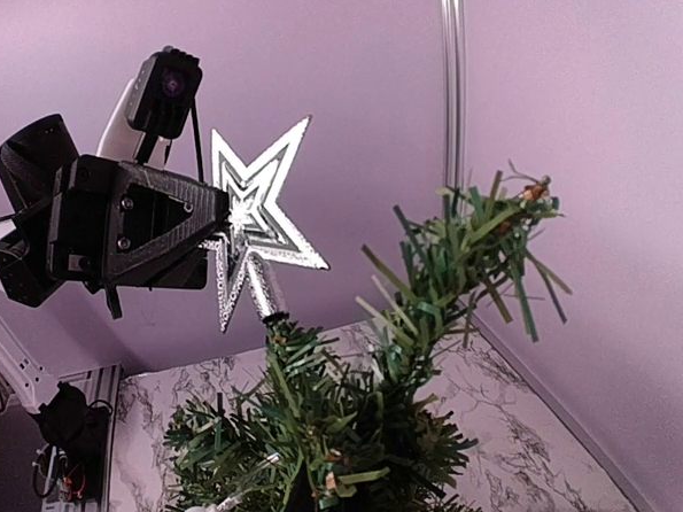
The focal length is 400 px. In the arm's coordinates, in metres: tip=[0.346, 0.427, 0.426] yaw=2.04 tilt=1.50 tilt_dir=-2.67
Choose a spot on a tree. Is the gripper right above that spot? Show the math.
Tree: pixel (346, 439)
Where the gripper would land: (328, 470)
Gap right in the image: about 0.004 m
Gap up in the image: about -0.001 m
Image right, in the arm's axes = (cos(yaw), sin(yaw)) = (cos(2.04), sin(2.04)) = (-0.452, 0.892)
Image up, in the arm's axes = (-sin(yaw), cos(yaw)) = (-0.892, -0.452)
Move = gap right * image right + gap up * image up = 0.004 * (-0.452, 0.892) + (-0.001) * (-0.892, -0.452) = (-0.001, 0.004) m
Target = tip + move = (0.346, 0.427) + (-0.001, 0.004) = (0.345, 0.431) m
Distance to move = sqrt((-0.001)^2 + 0.004^2) = 0.004 m
Lined up (within 0.02 m)? 0.004 < 0.02, so yes
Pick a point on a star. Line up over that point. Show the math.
Star: pixel (256, 217)
Where the gripper would land: (328, 470)
Gap right in the image: about -0.025 m
Gap up in the image: about 0.086 m
Image right, in the arm's axes = (cos(yaw), sin(yaw)) = (cos(2.04), sin(2.04)) = (-0.452, 0.892)
Image up, in the arm's axes = (-sin(yaw), cos(yaw)) = (-0.892, -0.452)
Move = gap right * image right + gap up * image up = -0.025 * (-0.452, 0.892) + 0.086 * (-0.892, -0.452) = (-0.065, -0.061) m
Target = tip + move = (0.346, 0.427) + (-0.065, -0.061) = (0.281, 0.366) m
Distance to move = sqrt((-0.065)^2 + (-0.061)^2) = 0.089 m
Already lined up (within 0.02 m)? 0.089 >= 0.02, so no
